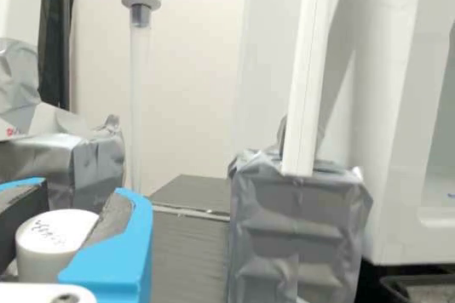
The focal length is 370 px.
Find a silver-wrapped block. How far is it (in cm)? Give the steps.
Position in the image: (293, 260)
Endpoints: (229, 232), (363, 234)
Size in pixels = sqrt((363 - 229)^2 + (234 - 232)^2) = 134 px
Real size ≈ 8.9 cm
Distance = focal length * real size / size in pixels = 370 * 8.9 / 134 = 24.6 cm
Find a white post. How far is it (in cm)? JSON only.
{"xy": [307, 81], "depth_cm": 25.0}
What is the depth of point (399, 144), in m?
0.268
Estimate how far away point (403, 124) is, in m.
0.266
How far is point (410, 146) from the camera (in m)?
0.269
